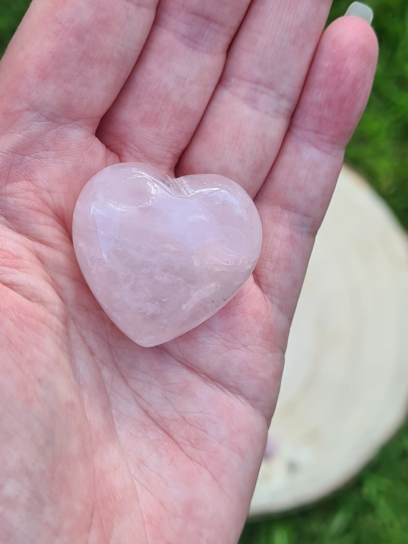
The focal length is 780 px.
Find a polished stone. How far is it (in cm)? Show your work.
Position in the image: (163, 248)
Endpoints: (74, 243), (258, 253)
Apparent size = √((258 − 74)² + (253 − 243)²) = 184 px
True size ≈ 3.8 cm
Distance = focal length × true size / apparent size = 780 × 3.8 / 184 = 16.1 cm
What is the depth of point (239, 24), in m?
0.180
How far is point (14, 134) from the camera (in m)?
0.158
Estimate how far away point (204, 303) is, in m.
0.164
